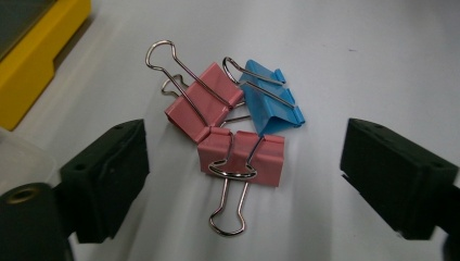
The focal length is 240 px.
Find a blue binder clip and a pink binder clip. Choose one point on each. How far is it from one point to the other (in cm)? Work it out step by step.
Blue binder clip: pixel (275, 112), depth ≈ 12.3 cm
Pink binder clip: pixel (200, 108), depth ≈ 13.5 cm
Offset in the image plane ≈ 4.1 cm
Depth offset = 13.5 - 12.3 = 1.2 cm
Distance = √(offset in the image plane² + depth offset²) = √(4.1² + 1.2²) = 4.3 cm
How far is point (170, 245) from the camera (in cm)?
11.6
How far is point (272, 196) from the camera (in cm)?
12.2
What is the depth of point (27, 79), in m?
0.161
